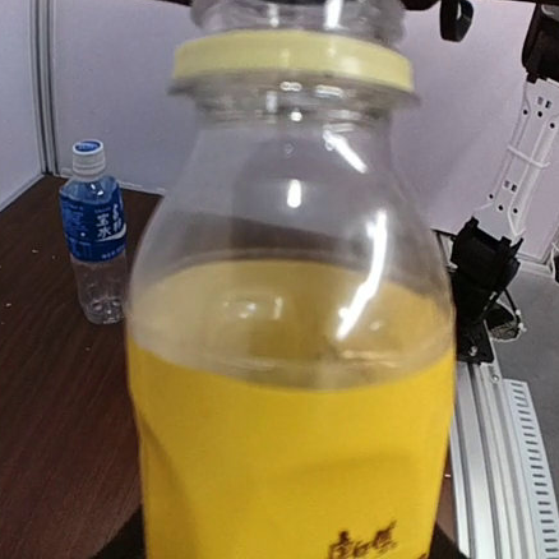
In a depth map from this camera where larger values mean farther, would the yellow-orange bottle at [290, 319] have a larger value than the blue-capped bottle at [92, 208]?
No.
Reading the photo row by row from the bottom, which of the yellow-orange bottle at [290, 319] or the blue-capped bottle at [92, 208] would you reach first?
The yellow-orange bottle.
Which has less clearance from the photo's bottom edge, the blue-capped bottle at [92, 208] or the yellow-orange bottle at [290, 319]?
The yellow-orange bottle.
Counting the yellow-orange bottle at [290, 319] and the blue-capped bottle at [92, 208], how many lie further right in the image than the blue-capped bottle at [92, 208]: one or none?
One.
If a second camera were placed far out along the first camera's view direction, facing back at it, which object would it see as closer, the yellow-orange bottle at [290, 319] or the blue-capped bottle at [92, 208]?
The blue-capped bottle.
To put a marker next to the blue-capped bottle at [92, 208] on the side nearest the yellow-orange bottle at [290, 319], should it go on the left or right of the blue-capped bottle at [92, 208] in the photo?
Right.
